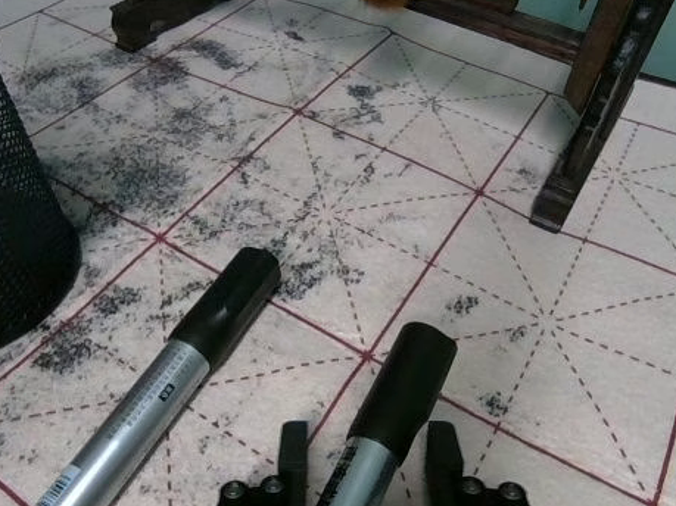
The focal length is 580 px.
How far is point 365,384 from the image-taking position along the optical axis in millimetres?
200

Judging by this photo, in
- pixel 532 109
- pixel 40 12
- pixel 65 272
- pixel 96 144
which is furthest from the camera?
pixel 40 12

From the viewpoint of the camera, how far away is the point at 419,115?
300 millimetres

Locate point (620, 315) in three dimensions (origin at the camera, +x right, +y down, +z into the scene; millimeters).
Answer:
(108, 24, 219)

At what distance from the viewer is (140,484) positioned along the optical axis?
0.175 m

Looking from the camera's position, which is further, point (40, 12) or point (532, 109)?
point (40, 12)

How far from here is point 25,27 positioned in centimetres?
35.1

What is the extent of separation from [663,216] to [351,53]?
0.188 meters

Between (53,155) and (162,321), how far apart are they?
11.7 centimetres

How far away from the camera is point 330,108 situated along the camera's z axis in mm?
302

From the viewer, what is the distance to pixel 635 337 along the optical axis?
0.213 metres

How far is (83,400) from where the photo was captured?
193 mm

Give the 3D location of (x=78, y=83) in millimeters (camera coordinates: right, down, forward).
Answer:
(-140, -92, 313)

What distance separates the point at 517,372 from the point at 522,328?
0.019 meters

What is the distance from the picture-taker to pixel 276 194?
0.850 feet

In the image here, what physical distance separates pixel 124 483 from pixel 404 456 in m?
0.085

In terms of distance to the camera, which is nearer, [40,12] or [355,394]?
[355,394]

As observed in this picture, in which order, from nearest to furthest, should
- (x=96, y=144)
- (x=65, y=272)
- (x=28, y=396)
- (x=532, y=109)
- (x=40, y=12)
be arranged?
(x=28, y=396), (x=65, y=272), (x=96, y=144), (x=532, y=109), (x=40, y=12)

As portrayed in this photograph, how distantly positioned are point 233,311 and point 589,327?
13.2cm

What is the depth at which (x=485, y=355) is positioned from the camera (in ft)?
0.683

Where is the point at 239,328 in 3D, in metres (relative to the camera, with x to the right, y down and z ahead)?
(-0.035, 0.027, 0.204)

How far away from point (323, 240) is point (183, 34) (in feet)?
0.612

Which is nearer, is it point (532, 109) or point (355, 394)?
point (355, 394)
